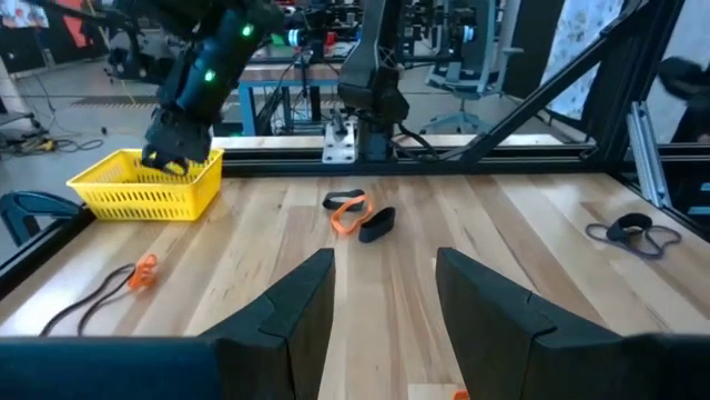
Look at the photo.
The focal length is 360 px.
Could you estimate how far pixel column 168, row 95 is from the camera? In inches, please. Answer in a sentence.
From the viewpoint of this photo, pixel column 168, row 95 is 13.9 inches away.

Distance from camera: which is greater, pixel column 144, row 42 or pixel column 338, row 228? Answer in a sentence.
For pixel column 144, row 42 versus pixel column 338, row 228, the deeper object is pixel column 338, row 228.

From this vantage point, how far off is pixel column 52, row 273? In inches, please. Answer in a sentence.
The scene depth at pixel column 52, row 273 is 14.2 inches.

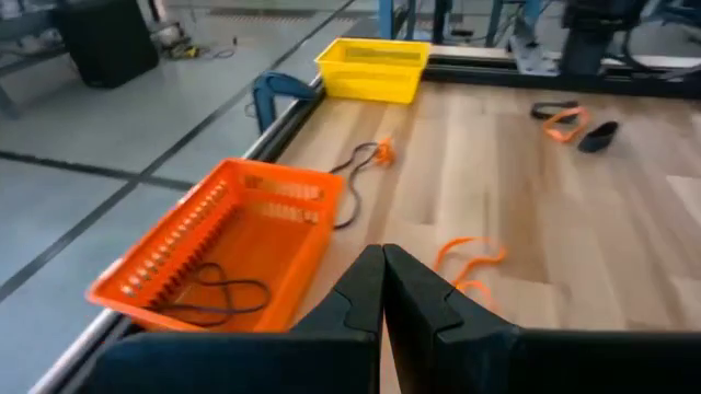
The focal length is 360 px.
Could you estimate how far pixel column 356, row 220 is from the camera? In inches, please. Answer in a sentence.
From the viewpoint of this photo, pixel column 356, row 220 is 12.9 inches away.

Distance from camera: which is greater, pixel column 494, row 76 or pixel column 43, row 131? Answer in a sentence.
For pixel column 494, row 76 versus pixel column 43, row 131, the deeper object is pixel column 43, row 131.

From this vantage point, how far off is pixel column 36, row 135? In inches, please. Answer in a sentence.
The scene depth at pixel column 36, row 135 is 90.4 inches.

